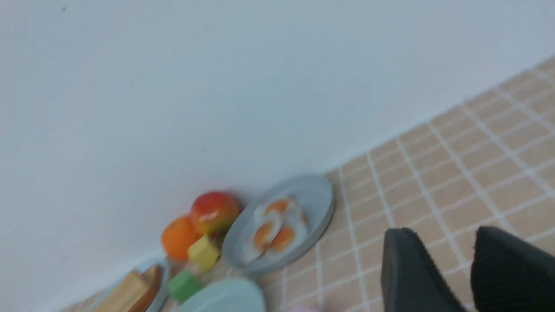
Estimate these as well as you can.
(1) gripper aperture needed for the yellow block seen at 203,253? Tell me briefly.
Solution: Approximately 1.5 inches.
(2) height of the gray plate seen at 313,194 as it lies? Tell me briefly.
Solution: Its top is 0.8 inches up.
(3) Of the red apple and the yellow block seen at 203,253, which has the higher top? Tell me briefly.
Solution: It's the red apple.
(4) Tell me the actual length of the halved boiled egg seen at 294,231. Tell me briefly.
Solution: Maybe 2.4 inches.
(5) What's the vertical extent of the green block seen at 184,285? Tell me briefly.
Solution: It's 1.5 inches tall.
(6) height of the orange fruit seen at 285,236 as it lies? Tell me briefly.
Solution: It stands 0.8 inches high.
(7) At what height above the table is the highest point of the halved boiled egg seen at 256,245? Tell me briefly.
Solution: Its top is 1.1 inches up.
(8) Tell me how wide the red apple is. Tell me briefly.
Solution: It measures about 3.0 inches.
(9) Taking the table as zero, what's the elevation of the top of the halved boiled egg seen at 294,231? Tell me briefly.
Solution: It reaches 0.8 inches.
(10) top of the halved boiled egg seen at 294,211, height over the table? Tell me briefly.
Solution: Its top is 0.6 inches up.
